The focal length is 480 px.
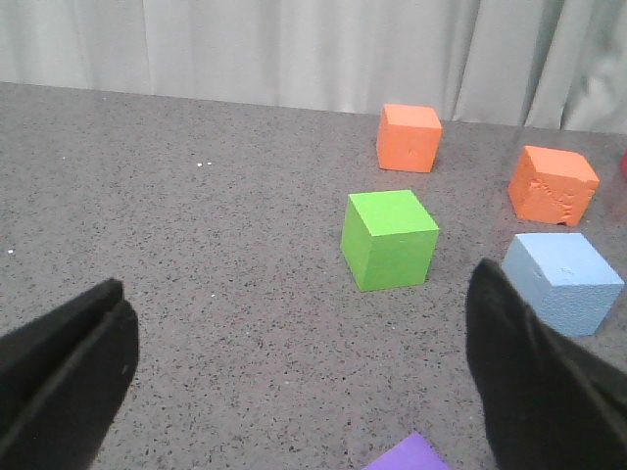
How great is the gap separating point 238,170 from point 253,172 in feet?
0.06

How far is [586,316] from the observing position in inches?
14.87

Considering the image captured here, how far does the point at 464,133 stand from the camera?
0.69 meters

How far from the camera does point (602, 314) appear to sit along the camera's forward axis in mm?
379

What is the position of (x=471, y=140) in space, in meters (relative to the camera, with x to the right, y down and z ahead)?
(0.218, -0.101, 0.669)

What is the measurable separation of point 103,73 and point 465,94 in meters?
0.52

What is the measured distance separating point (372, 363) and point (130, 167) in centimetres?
34.9

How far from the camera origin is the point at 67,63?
68.0 cm

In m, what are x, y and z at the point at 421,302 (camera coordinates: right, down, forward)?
(0.091, 0.075, 0.407)

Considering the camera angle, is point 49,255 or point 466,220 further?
point 466,220

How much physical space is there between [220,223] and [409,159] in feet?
0.79

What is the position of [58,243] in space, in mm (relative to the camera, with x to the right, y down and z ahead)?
(-227, 27, 429)

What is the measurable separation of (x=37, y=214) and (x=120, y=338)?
43.4cm

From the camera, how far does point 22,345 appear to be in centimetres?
6.8

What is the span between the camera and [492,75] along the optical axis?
2.203 ft

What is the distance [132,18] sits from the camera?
643 mm

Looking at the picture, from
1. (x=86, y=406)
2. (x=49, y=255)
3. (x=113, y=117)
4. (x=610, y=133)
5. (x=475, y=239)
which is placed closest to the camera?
(x=86, y=406)

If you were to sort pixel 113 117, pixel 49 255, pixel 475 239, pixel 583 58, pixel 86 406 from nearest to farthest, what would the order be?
pixel 86 406 < pixel 49 255 < pixel 475 239 < pixel 113 117 < pixel 583 58

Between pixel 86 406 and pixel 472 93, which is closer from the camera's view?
pixel 86 406

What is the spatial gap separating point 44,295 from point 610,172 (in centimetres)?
65.4

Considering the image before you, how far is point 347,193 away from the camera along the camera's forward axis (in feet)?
1.75

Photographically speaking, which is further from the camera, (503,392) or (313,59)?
(313,59)

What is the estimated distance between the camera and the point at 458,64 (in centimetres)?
67.1
